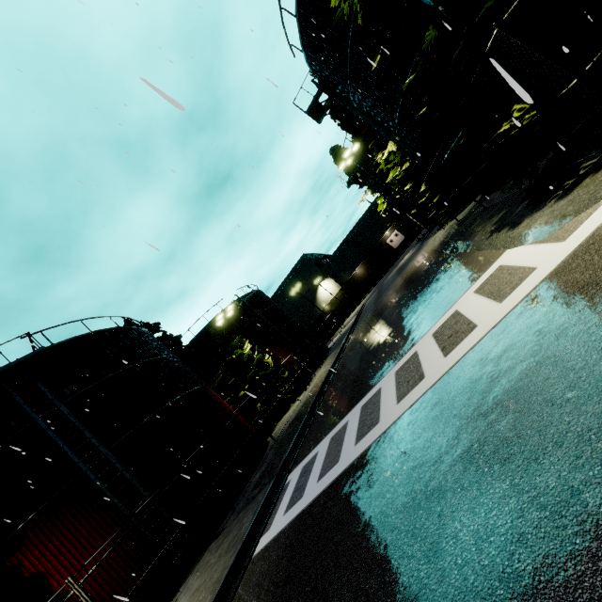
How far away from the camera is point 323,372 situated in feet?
82.1

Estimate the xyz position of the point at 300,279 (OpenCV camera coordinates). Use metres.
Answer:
(-0.10, -4.61, 65.62)

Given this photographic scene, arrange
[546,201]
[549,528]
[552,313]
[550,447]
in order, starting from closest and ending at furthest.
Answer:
[549,528], [550,447], [552,313], [546,201]

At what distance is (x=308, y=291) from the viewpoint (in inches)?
2579

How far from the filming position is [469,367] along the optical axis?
484 centimetres

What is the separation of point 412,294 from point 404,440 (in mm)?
10802

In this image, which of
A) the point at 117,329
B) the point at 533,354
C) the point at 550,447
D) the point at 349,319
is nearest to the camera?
the point at 550,447

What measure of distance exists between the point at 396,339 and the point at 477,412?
23.1 feet

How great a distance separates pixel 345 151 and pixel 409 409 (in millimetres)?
23371

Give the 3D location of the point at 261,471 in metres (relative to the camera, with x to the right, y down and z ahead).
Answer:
(-1.98, 8.44, 14.88)

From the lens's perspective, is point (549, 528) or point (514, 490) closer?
point (549, 528)

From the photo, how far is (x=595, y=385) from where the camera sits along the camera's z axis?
8.81 feet

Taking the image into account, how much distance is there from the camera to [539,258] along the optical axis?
5520 millimetres

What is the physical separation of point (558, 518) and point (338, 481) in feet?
15.1

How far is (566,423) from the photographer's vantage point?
8.72 ft

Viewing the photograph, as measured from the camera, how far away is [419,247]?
110ft

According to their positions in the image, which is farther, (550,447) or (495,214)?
(495,214)

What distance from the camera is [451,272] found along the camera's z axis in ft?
36.0

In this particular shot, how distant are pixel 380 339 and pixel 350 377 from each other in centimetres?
221

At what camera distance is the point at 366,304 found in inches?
1720

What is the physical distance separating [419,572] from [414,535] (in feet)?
1.33

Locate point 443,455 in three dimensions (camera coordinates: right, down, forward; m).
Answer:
(1.80, 1.96, 3.81)

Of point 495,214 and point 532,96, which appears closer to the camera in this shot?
point 532,96
